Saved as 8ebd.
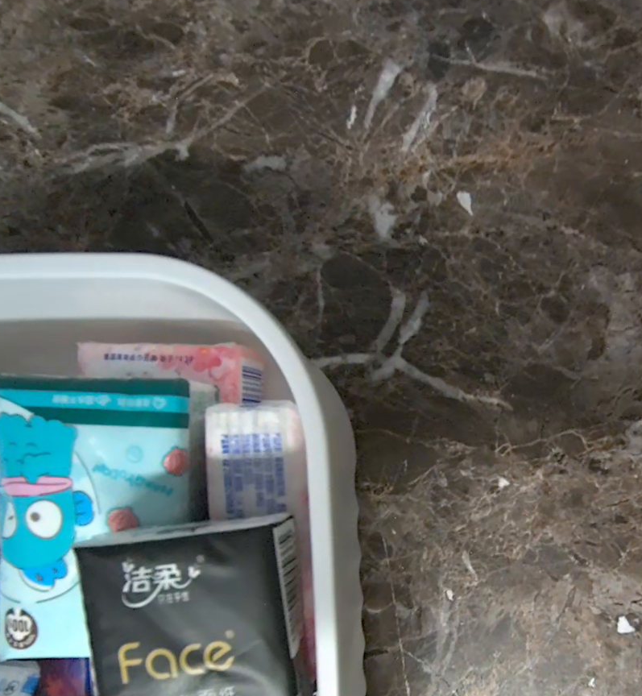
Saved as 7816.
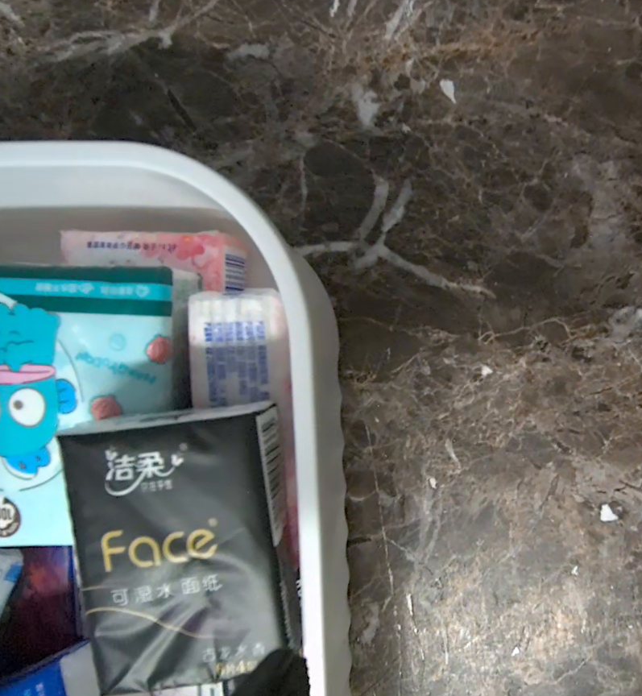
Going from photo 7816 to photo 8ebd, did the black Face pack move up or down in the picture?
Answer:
down
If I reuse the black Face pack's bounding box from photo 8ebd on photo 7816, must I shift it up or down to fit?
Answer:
up
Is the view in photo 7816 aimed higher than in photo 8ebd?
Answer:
no
